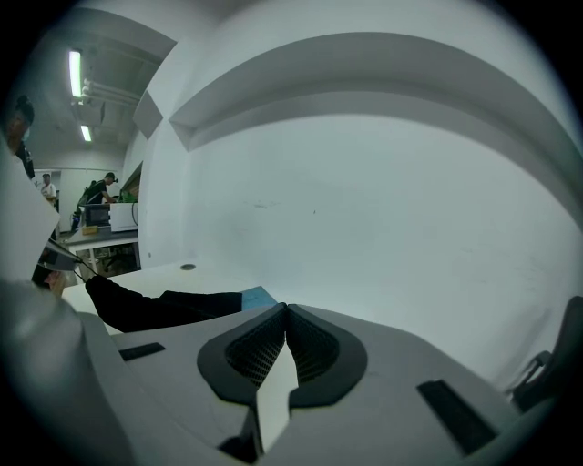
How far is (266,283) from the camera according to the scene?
42.2cm

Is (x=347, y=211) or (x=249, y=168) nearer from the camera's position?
(x=347, y=211)

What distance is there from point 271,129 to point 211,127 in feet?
1.11

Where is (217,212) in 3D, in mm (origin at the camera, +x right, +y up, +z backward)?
(-283, 90, -487)

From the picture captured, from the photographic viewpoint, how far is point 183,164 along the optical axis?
577 millimetres

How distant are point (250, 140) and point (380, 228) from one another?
0.46 metres

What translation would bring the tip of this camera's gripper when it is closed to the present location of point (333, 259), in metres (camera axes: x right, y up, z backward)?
(0.113, -0.007, -0.221)

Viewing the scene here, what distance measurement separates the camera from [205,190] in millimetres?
507

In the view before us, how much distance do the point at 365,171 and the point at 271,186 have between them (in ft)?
0.82

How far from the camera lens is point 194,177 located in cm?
53.6

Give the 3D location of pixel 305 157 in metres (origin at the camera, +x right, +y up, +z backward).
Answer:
(0.038, 0.206, -0.327)

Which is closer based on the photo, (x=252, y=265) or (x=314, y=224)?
(x=314, y=224)

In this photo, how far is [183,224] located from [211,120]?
1.741ft

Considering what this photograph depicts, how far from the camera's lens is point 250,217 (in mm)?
420

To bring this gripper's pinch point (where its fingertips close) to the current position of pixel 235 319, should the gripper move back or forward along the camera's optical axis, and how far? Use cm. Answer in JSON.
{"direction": "back", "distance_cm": 3.2}

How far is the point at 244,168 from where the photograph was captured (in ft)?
1.34

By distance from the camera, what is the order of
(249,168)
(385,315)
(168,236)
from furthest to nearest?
(168,236) > (249,168) > (385,315)

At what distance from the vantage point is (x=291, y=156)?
342 millimetres

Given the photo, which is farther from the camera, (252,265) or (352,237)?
(252,265)

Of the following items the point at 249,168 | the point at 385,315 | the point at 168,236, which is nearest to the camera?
the point at 385,315

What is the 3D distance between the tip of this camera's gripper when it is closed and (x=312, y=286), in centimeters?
27.3

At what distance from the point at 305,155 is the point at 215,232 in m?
0.43

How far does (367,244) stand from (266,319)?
0.29 metres

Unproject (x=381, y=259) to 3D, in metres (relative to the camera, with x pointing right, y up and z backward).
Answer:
(0.208, -0.055, -0.280)

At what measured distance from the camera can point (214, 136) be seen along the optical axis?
1.495 ft

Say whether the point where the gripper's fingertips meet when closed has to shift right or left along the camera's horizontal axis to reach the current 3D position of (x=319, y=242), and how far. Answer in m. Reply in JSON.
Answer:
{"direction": "right", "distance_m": 0.078}

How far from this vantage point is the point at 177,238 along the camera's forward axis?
0.65 meters
